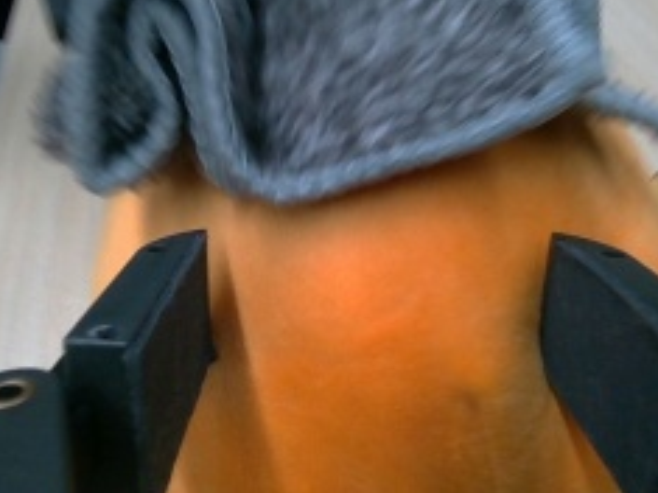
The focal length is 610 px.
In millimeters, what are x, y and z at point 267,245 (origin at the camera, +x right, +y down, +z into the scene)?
(-10, 0, 97)

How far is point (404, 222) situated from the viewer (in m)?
0.096

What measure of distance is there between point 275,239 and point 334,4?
1.99 inches

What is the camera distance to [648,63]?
27.5 centimetres

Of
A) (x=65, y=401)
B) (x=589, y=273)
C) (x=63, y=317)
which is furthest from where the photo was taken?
(x=63, y=317)

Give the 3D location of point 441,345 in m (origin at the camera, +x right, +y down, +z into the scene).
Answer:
(0.017, 0.015, 0.095)

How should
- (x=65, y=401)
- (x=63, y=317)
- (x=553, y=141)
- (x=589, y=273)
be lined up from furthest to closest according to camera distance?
1. (x=63, y=317)
2. (x=553, y=141)
3. (x=589, y=273)
4. (x=65, y=401)

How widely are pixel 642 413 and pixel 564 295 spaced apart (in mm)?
23

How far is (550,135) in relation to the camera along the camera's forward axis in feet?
0.361

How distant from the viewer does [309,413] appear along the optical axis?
3.71 inches

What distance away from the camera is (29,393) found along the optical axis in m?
0.064

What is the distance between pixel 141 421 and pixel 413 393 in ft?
0.139

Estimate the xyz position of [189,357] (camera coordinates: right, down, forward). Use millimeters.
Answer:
(-20, 16, 87)

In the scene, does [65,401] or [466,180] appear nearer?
[65,401]

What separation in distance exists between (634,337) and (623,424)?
0.038 feet

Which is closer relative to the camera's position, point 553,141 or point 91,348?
point 91,348

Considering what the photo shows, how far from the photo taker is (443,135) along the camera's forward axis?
0.349ft

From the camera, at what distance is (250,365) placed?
0.097 metres

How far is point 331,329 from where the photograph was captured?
0.094m

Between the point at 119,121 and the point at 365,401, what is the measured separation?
60 millimetres

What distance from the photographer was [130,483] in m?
0.069

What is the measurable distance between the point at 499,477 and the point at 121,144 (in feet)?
0.263
